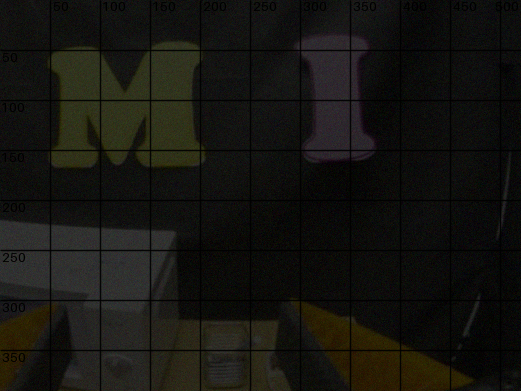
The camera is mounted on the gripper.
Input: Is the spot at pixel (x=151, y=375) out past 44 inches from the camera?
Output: Nope.
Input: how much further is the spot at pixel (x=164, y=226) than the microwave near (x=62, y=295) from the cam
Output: 17.1 inches.
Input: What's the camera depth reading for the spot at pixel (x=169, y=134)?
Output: 35.8 inches.
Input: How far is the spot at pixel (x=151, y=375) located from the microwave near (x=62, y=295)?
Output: 7.7 inches.
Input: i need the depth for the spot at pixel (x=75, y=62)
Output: 33.5 inches.
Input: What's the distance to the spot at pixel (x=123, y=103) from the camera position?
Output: 34.9 inches.
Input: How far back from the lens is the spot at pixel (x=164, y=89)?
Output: 35.0 inches.
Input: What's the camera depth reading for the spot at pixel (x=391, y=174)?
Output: 37.2 inches.
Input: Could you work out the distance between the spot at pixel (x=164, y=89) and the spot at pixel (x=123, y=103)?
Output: 3.8 inches.
